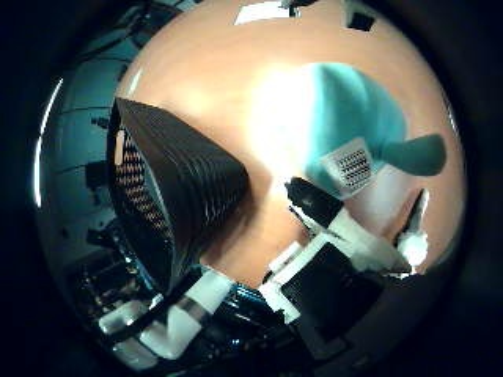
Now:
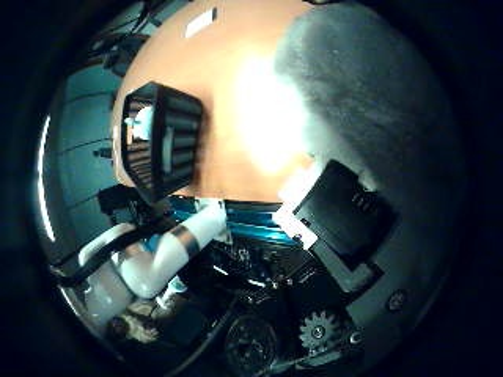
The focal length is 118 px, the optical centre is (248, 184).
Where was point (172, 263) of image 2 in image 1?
[188, 334]
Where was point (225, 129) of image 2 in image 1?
[274, 238]
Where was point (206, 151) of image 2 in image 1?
[235, 242]
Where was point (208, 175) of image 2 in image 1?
[229, 261]
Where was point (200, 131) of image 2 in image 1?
[232, 216]
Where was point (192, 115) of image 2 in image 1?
[231, 209]
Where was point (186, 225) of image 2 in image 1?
[196, 300]
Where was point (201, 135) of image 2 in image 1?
[233, 223]
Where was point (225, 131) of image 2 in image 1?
[273, 240]
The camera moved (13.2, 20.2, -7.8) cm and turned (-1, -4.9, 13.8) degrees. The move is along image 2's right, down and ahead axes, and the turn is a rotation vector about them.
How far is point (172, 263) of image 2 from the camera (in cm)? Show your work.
Match in image 1: (188, 334)
Lens distortion: too large to triangulate
Estimated depth ≈ 20.9 cm
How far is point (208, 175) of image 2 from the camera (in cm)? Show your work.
Match in image 1: (229, 261)
Lens distortion: too large to triangulate
Estimated depth ≈ 32.3 cm
